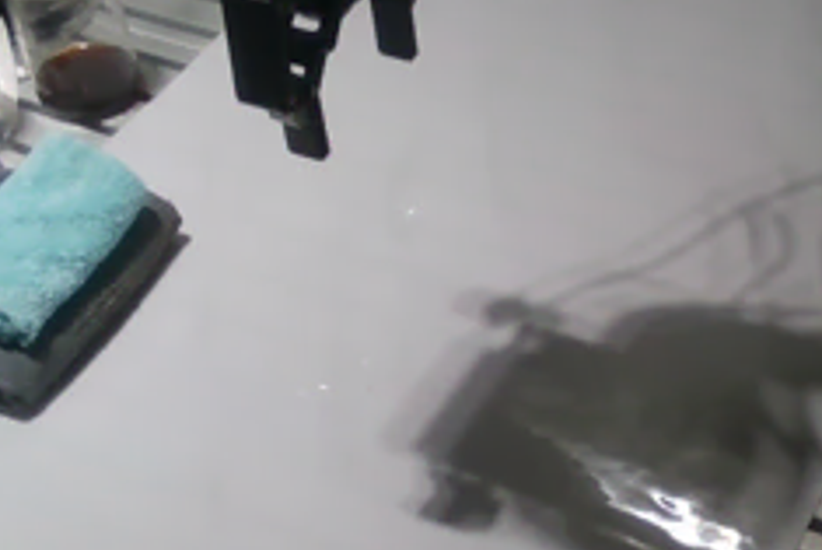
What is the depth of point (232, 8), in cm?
73.1
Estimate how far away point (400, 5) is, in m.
0.837
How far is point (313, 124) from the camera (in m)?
0.793
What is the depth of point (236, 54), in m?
0.747
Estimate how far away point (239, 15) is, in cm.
73.2
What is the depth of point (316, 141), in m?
0.801
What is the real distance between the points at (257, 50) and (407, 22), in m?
0.126
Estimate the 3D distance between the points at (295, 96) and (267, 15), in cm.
5.6
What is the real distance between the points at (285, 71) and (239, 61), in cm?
2.2
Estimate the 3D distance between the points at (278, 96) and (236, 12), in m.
0.043
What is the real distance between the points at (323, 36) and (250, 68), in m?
0.038
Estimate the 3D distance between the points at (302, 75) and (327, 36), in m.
0.022
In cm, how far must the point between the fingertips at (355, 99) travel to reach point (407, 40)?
4.5
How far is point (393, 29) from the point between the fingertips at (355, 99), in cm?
4.5
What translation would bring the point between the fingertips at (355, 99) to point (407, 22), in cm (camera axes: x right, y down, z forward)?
2.7, -4.1, 0.3
